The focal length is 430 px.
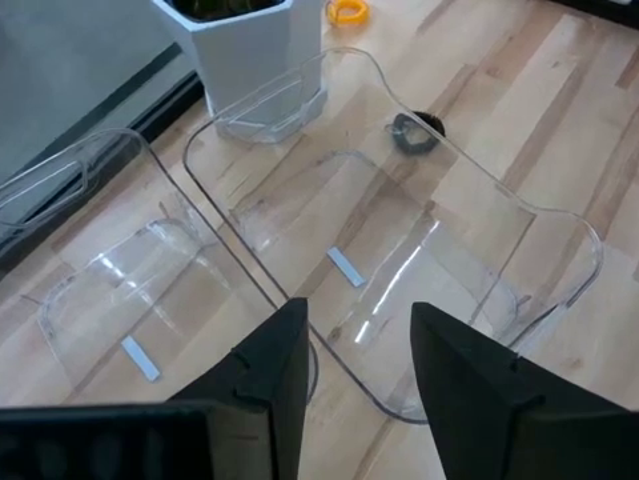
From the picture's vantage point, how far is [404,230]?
0.383m

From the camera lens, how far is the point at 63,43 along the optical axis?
1.933 metres

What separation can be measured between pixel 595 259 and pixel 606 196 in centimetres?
6.6

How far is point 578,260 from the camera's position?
0.356 m

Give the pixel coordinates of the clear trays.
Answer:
[297,267]

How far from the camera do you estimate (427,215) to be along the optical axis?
15.25 inches

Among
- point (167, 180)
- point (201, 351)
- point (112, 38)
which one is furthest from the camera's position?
point (112, 38)

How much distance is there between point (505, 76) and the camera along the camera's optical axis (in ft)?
1.502

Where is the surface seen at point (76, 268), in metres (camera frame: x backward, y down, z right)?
(-0.390, 0.026, -0.220)

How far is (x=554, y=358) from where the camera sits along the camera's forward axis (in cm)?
32.1

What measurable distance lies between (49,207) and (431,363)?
433mm

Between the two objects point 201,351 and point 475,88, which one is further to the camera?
point 475,88

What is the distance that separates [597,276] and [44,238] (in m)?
0.492

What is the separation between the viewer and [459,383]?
7.7 centimetres

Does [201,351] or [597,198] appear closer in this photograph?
[201,351]

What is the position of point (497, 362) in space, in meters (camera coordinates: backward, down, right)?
(-0.072, 0.021, 0.030)

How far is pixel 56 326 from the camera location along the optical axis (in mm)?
365

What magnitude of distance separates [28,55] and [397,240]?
2.208 meters
